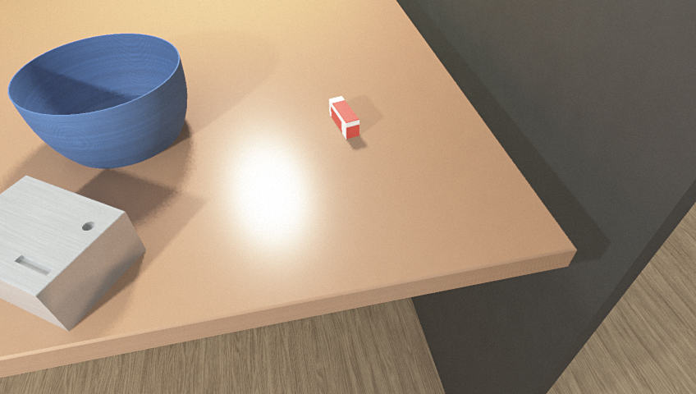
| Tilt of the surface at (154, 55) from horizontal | 85° |
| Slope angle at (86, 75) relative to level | 80° |
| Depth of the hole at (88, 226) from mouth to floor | 0.5 cm |
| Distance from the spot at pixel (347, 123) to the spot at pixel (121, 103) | 30.7 cm |
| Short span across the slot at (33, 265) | 0.7 cm |
